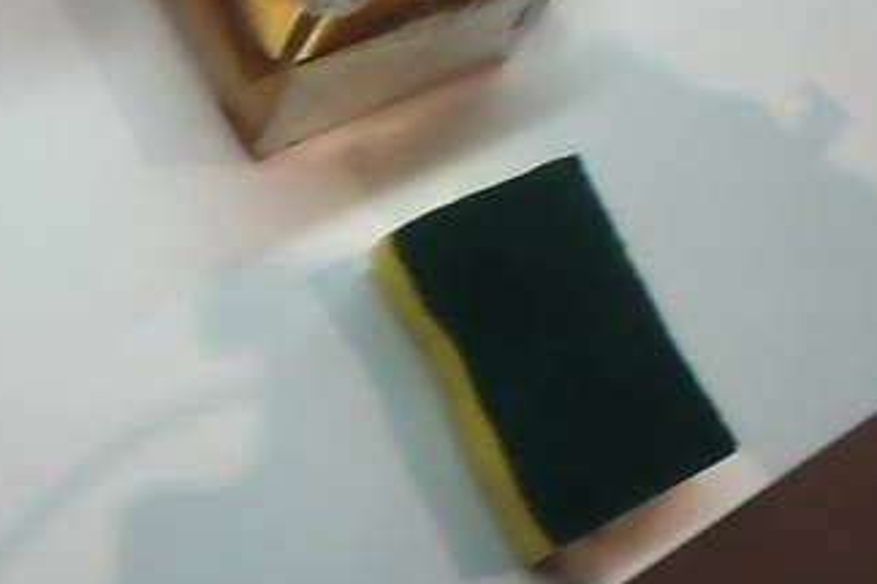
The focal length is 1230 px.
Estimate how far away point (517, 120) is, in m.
0.405
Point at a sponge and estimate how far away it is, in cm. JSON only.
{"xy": [585, 414], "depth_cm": 35.2}
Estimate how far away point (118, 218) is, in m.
0.357
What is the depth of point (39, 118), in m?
0.359
